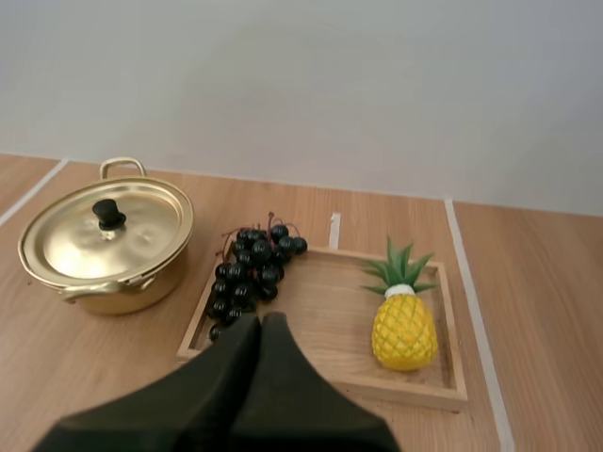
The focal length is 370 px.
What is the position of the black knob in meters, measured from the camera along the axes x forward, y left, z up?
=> (0.370, 0.198, 0.011)
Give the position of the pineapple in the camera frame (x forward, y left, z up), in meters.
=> (0.309, -0.085, -0.093)
